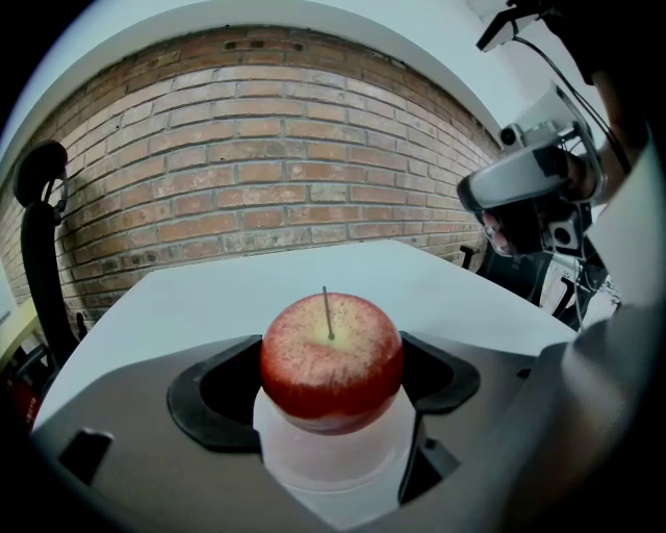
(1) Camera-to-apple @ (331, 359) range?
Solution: In this image, the depth of the apple @ (331, 359) is roughly 7.4 cm.
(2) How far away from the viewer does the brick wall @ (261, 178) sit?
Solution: The brick wall @ (261, 178) lies at roughly 33.1 cm from the camera.
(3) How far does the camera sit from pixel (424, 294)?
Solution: The depth of pixel (424, 294) is 24.0 cm.
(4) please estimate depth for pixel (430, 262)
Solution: From the lens, pixel (430, 262) is about 35.2 cm away.
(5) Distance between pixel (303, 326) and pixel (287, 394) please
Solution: Pixel (303, 326) and pixel (287, 394) sit about 3.9 cm from each other.
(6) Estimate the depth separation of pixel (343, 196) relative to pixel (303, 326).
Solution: The additional distance from the camera to pixel (343, 196), beyond pixel (303, 326), is 33.4 cm.
